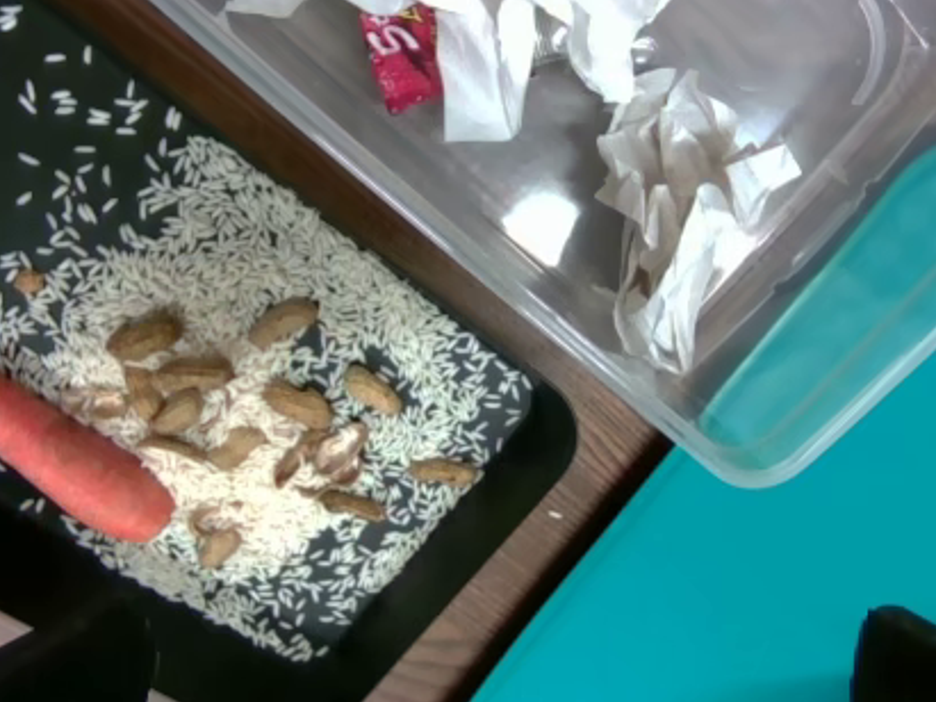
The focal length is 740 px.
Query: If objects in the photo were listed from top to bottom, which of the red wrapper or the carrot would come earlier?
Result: the red wrapper
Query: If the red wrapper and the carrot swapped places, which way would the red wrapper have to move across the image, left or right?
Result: left
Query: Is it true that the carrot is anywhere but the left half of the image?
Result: no
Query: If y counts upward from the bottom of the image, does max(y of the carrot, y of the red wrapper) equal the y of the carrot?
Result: no
